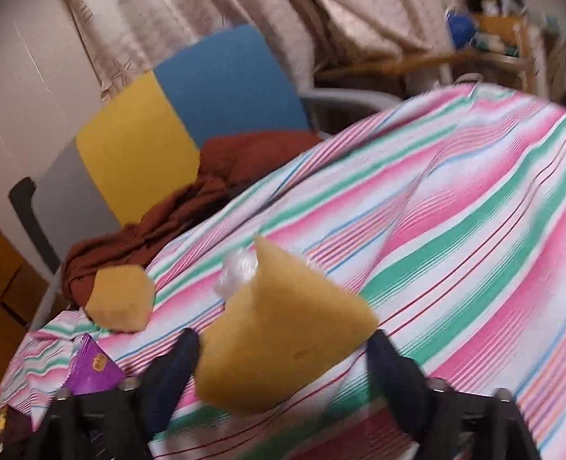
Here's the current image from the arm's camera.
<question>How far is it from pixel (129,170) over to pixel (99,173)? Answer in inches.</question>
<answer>5.1 in.</answer>
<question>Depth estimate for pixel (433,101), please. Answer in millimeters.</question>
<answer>284 mm.</answer>
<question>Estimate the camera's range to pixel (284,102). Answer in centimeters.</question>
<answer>77.1 cm.</answer>
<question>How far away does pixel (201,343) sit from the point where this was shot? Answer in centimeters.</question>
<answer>10.1 cm.</answer>
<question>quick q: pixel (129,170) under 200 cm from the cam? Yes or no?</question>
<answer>Yes.</answer>
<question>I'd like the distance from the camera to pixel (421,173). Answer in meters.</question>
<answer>0.200 m.</answer>
